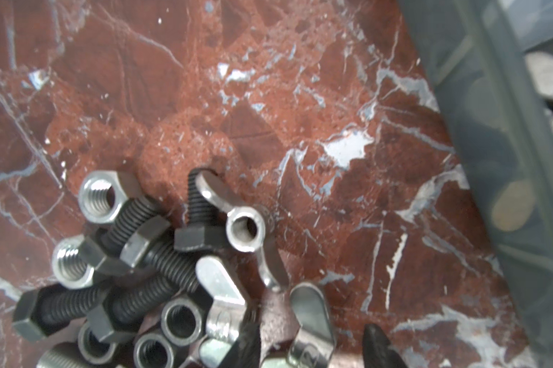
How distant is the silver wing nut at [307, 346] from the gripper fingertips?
About 0.013m.

